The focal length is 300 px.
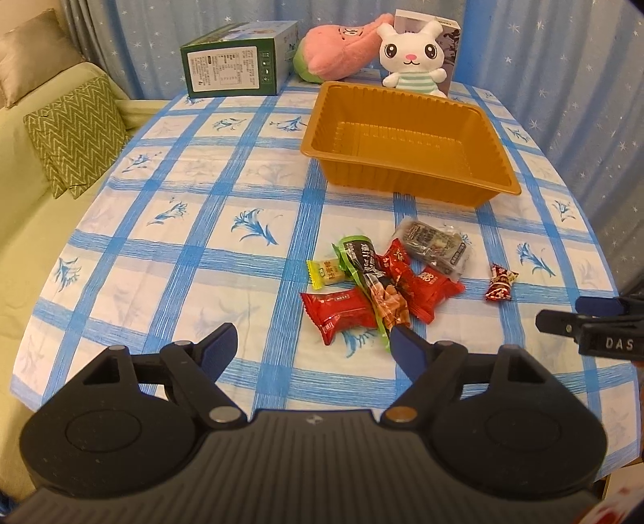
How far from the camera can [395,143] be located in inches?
17.25

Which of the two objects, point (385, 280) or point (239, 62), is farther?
point (239, 62)

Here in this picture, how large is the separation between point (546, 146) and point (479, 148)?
53.7 cm

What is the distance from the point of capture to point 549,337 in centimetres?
25.9

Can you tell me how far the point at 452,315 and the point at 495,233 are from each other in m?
0.14

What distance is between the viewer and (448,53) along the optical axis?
0.46 metres

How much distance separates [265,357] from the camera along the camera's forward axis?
25.4cm

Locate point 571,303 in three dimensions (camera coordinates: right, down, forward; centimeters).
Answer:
(31.6, 5.4, 28.1)

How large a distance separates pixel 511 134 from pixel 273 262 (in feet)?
1.82

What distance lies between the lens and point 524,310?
0.28m

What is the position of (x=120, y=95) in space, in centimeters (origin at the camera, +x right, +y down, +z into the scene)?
(-91.6, -75.4, 99.0)

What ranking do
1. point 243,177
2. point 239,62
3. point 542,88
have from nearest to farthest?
point 243,177 < point 239,62 < point 542,88

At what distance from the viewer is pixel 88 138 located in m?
0.82

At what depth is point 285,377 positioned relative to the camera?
244 mm

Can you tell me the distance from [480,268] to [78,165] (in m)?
1.26

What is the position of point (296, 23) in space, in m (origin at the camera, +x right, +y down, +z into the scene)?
(-0.059, -0.597, 0.581)

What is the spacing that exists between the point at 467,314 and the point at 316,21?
2.787ft

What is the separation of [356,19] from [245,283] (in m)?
0.81

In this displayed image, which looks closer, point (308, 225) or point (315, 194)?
point (308, 225)

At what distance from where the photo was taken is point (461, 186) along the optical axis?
1.075 ft

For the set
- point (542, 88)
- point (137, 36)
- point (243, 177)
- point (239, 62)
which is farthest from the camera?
point (137, 36)

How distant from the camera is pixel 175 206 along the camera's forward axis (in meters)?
0.36

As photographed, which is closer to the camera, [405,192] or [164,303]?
[164,303]
